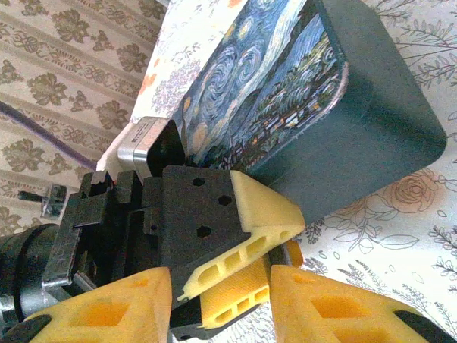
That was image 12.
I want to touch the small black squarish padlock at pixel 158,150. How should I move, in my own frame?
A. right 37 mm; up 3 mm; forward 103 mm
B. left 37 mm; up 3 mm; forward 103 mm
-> B
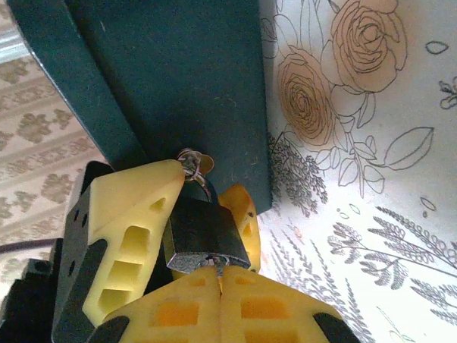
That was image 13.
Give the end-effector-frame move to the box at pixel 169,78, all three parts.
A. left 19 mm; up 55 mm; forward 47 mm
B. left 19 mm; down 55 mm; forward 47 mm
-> A
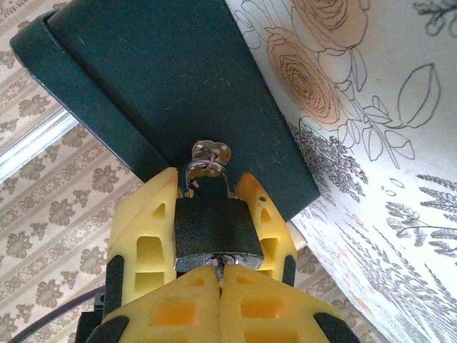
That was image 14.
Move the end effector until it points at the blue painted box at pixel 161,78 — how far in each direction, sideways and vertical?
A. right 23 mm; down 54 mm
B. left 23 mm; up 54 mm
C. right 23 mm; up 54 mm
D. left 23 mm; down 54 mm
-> B
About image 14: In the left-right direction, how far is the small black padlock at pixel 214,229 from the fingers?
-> left 2 mm
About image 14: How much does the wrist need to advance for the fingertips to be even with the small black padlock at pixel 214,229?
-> 19 mm
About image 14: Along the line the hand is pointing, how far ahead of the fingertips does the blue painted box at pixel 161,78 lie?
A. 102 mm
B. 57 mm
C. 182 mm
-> B
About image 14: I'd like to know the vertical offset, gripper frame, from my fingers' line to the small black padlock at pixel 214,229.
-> up 6 mm
